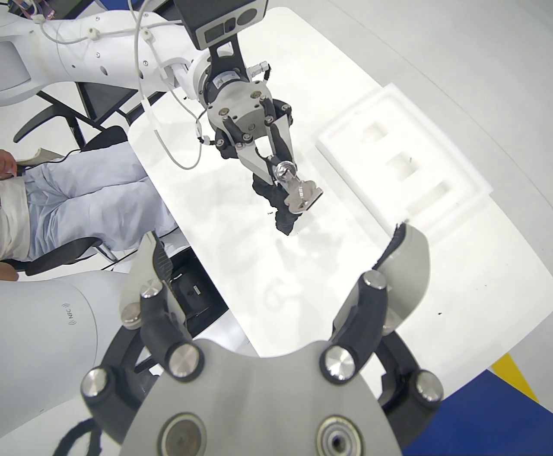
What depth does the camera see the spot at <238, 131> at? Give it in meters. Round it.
0.21
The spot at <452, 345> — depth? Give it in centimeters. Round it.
38
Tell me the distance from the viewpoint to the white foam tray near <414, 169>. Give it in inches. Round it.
16
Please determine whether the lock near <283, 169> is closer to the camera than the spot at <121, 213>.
yes
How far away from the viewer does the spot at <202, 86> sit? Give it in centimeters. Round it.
26
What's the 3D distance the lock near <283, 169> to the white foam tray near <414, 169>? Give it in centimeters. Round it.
37
